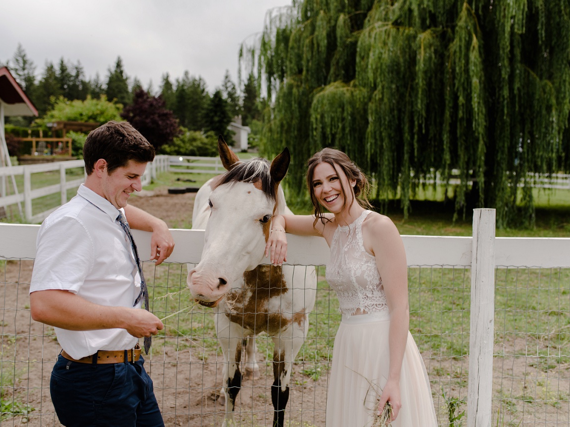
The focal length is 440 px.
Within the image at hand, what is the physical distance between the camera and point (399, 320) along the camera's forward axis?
162cm

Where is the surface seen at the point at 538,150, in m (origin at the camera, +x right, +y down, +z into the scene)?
(5.00, -1.25, 8.63)

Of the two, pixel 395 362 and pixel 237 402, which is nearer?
pixel 395 362

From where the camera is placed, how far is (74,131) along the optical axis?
115 feet

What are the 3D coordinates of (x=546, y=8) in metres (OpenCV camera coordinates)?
(4.95, -3.90, 8.31)

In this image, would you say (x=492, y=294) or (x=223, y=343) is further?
(x=223, y=343)

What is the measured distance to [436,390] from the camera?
130 inches

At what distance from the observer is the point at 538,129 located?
8498 mm

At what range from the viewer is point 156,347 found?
391cm

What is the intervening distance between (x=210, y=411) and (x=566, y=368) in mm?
2879

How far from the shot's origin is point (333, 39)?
10.5 meters

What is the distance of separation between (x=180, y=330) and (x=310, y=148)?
6784 millimetres

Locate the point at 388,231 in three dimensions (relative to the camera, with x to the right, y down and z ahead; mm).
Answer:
(391, 69, 1667)

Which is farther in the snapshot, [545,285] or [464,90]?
[464,90]

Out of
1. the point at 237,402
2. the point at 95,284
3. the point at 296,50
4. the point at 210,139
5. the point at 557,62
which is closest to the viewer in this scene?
the point at 95,284

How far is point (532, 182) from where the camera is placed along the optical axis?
9598mm

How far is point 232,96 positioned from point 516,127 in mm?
75144

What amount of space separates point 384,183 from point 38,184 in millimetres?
10967

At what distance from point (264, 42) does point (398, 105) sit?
3977 millimetres

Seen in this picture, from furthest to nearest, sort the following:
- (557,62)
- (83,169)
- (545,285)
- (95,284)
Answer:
1. (83,169)
2. (557,62)
3. (545,285)
4. (95,284)

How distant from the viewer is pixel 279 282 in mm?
2469

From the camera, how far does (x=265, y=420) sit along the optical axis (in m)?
2.75

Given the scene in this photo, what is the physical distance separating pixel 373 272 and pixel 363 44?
810 cm
